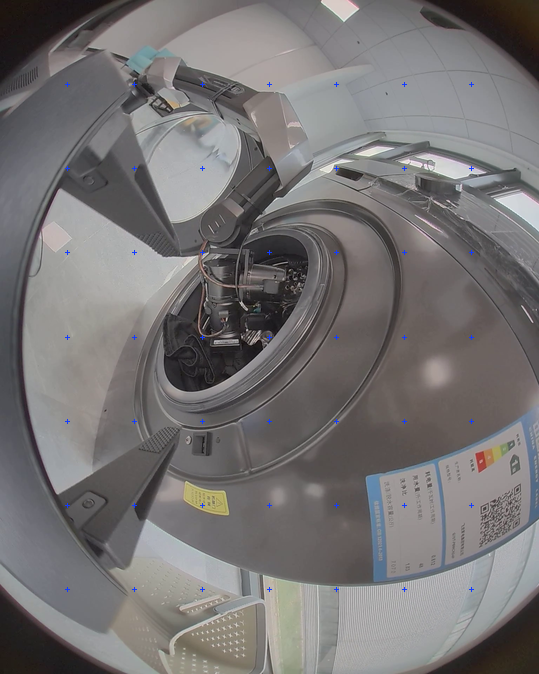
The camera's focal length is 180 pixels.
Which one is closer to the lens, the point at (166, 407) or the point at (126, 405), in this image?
The point at (166, 407)

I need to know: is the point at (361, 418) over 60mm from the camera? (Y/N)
Y

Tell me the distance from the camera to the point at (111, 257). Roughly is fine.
512mm

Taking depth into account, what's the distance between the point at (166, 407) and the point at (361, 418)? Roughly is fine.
219mm

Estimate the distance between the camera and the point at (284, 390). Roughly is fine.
134mm

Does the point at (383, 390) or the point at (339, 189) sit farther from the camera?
The point at (339, 189)

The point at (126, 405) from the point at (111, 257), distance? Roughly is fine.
586mm

